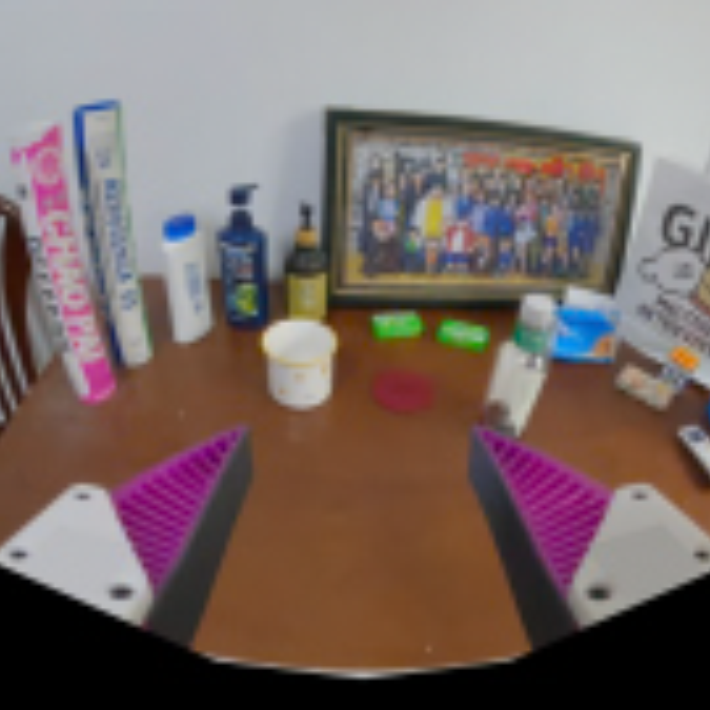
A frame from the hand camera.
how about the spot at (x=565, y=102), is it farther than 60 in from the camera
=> no
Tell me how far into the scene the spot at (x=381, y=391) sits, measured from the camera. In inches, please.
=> Roughly 26.3 in.
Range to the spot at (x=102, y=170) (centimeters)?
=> About 47.9 cm from the camera.
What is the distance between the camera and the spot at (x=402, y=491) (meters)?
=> Its depth is about 0.532 m.
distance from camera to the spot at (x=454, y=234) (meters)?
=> Roughly 0.780 m.
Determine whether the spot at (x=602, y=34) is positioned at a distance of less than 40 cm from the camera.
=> no
